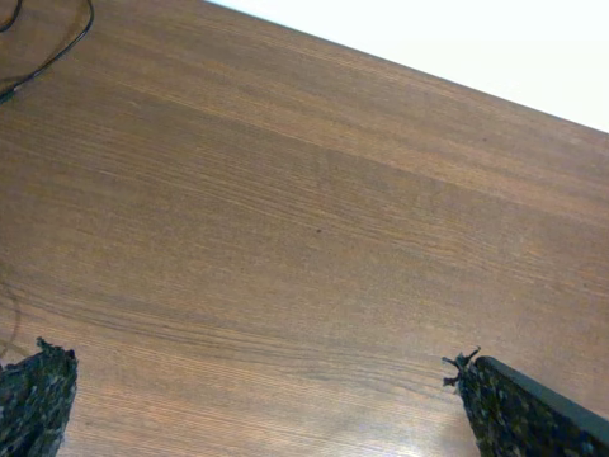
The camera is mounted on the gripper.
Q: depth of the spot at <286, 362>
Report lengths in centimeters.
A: 46.1
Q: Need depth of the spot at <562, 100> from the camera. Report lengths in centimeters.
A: 59.0
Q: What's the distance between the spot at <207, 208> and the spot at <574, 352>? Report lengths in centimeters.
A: 50.6
